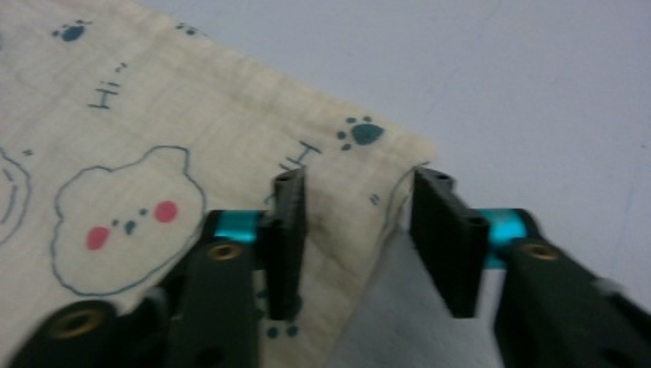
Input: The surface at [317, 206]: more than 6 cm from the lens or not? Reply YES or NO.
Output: YES
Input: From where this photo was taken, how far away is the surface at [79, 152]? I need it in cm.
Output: approximately 12.9 cm
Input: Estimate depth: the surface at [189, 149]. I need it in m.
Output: approximately 0.127 m
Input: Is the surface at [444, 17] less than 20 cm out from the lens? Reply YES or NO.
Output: YES
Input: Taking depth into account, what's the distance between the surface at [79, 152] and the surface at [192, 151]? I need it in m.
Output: approximately 0.045 m
